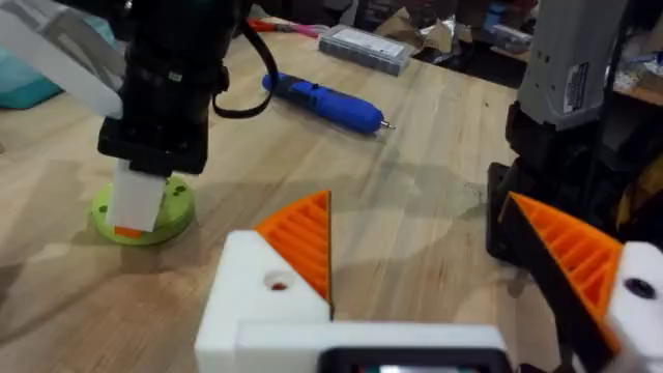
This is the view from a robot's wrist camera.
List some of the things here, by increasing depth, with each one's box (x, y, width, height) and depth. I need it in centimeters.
green round disc: [91, 177, 104, 69], 36.0 cm
teal bag: [0, 18, 115, 91], 46.3 cm
blue electric screwdriver: [262, 74, 133, 60], 55.2 cm
clear plastic case: [319, 25, 96, 51], 79.1 cm
red pliers: [248, 19, 75, 19], 85.7 cm

